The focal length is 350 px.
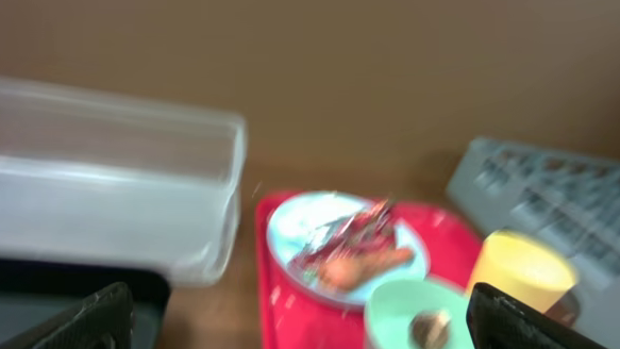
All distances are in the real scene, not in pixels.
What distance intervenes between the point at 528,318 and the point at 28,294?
0.341 metres

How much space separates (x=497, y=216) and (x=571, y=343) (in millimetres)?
510

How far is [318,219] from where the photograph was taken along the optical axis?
0.415 meters

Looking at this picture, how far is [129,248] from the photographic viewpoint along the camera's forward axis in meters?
0.339

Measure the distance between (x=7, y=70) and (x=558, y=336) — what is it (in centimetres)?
70.0

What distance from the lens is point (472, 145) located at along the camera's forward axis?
1.960 feet

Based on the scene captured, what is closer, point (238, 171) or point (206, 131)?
point (238, 171)

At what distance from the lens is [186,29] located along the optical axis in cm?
52.1

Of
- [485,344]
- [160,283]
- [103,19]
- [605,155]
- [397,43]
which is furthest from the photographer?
[605,155]

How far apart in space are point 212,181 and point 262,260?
160 mm

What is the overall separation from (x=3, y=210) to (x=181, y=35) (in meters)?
0.327

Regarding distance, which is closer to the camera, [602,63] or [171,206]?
[171,206]

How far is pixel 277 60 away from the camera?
0.558m

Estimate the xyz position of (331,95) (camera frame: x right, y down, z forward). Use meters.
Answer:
(0.036, -0.136, 0.597)

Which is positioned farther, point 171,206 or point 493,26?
point 493,26

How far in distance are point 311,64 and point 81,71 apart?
1.179 feet

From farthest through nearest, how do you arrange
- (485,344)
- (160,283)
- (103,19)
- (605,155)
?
(605,155) > (103,19) > (160,283) > (485,344)

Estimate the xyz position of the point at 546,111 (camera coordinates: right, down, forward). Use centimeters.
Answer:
(45.4, -12.2, 66.8)

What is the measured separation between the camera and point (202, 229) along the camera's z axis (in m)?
0.389

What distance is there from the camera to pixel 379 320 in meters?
0.298

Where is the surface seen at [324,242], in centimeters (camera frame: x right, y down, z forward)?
(1.5, 6.9, 35.3)

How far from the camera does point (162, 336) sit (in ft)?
0.886

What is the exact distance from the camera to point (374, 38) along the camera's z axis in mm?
564
